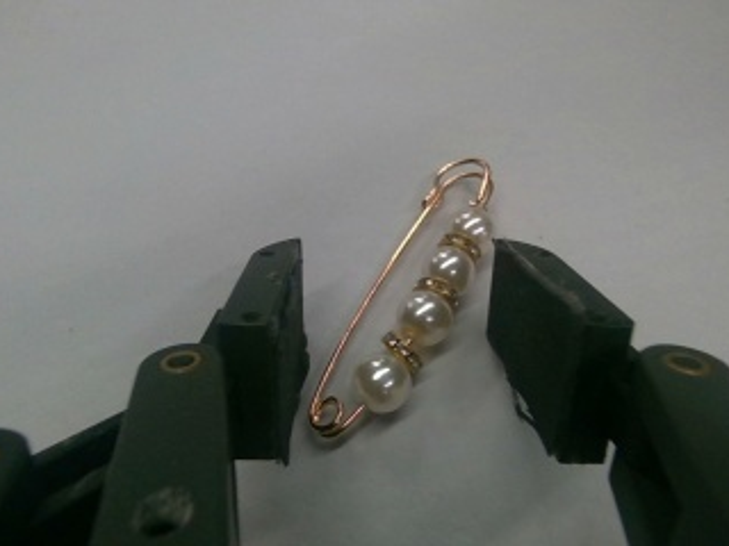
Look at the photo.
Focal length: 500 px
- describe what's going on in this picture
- a gold-coloured safety pin decorated with pearly beads and sparkly ring spacers is lying on a plain, pale grey surface. two dark gripper fingers reach in from the left and right, with the pin sitting in the gap between them.
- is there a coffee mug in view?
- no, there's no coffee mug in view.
- Give an estimate of the distance between the pearl pin near <418, 310> and the spot at pixel <140, 210>. Answer in millimeters. A rough figure will do. Return JSON.
- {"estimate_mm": 78}
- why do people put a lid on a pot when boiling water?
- a lid keeps the heat in, so the water boils faster.
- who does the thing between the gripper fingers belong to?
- i can't tell who owns it from a photo.
